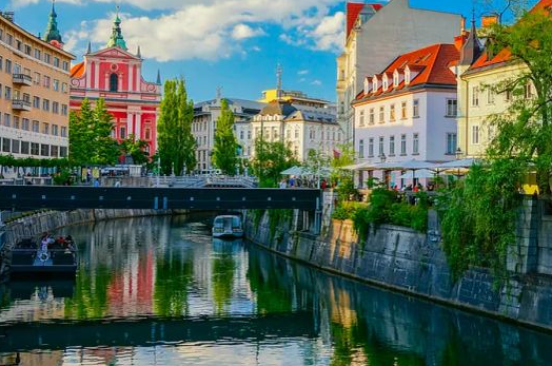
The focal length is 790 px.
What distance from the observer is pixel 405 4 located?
7148 cm

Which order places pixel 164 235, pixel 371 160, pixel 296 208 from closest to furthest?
pixel 296 208 → pixel 371 160 → pixel 164 235

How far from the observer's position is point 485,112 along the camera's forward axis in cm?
5148

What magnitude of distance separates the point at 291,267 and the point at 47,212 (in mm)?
32416

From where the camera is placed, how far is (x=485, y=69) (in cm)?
5058

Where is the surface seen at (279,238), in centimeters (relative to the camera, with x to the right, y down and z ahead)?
(30, 443, 6317)

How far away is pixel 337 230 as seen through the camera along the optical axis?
167 ft

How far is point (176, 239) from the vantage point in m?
74.6

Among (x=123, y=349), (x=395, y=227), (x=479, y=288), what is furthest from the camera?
(x=395, y=227)

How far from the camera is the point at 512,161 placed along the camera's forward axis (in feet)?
102

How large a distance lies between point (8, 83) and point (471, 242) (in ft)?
185

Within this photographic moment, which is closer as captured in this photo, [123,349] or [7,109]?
[123,349]

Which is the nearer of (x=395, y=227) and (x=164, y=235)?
(x=395, y=227)

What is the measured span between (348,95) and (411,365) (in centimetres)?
5219

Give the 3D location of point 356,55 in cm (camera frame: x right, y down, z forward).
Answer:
(719, -1137, 7048)

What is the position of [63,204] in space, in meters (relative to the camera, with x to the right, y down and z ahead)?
(-12.46, 1.23, 46.68)

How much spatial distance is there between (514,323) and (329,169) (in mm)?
40058

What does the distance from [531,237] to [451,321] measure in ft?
16.4

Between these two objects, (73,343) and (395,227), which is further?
(395,227)

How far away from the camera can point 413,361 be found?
1079 inches

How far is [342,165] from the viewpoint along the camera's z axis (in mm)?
65698

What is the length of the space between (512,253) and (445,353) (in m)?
6.31

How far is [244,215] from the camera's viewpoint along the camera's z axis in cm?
7936
